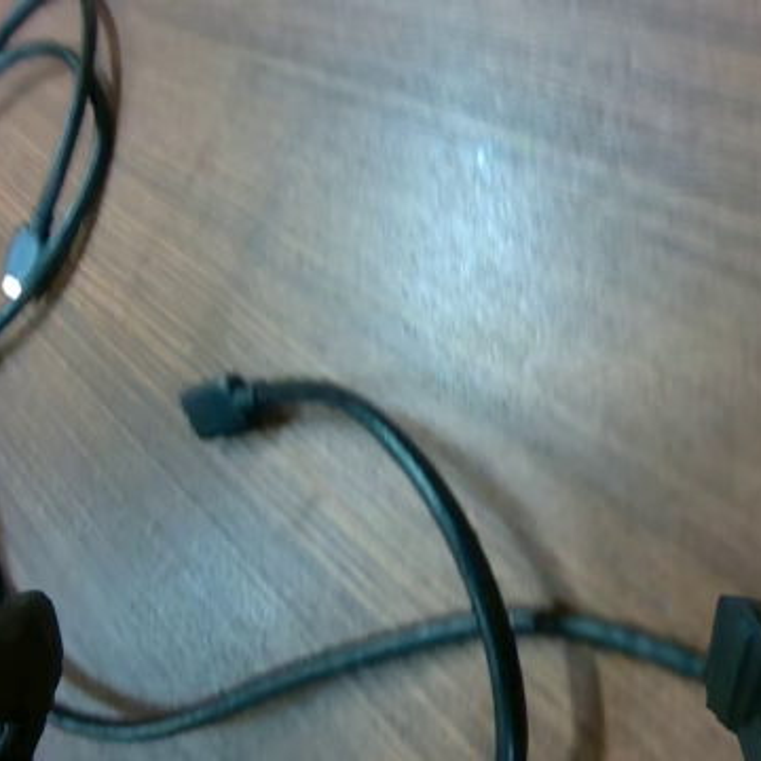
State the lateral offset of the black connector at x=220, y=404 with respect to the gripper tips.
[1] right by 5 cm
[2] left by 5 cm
[2] left by 5 cm

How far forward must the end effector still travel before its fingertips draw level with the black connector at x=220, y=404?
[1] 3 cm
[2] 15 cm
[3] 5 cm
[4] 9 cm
[4] 9 cm

